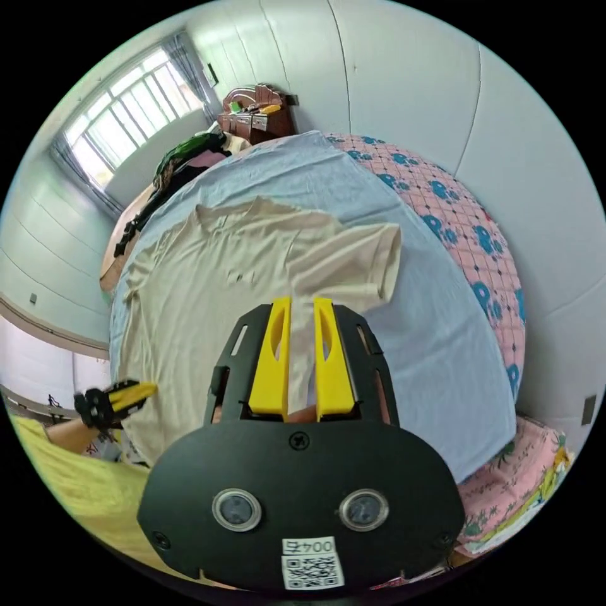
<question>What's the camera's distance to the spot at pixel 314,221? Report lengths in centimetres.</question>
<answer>The spot at pixel 314,221 sits about 40.8 centimetres away.</answer>
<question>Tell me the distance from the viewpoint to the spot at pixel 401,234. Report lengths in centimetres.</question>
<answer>The depth is 36.2 centimetres.</answer>
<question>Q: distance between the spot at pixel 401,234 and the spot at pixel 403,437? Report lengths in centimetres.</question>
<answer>Approximately 43.4 centimetres.</answer>
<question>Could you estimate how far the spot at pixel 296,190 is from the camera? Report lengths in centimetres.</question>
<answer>Estimated at 47.4 centimetres.</answer>
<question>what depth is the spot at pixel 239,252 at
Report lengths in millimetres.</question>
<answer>431 millimetres.</answer>
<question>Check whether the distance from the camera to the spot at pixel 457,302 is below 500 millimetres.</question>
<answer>yes</answer>
